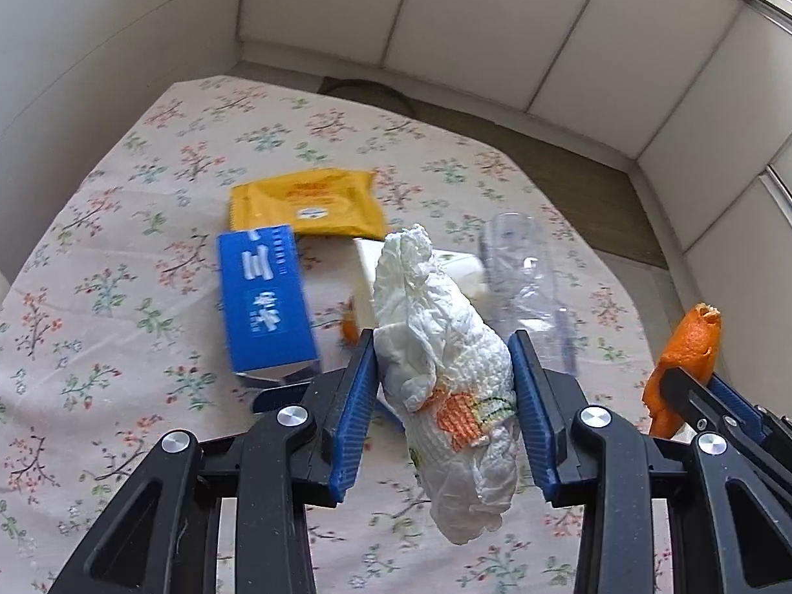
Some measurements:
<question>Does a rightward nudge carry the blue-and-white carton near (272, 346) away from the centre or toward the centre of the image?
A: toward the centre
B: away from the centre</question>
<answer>A</answer>
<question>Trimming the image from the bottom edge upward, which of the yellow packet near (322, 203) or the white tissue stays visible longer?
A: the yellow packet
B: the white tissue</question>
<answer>A</answer>
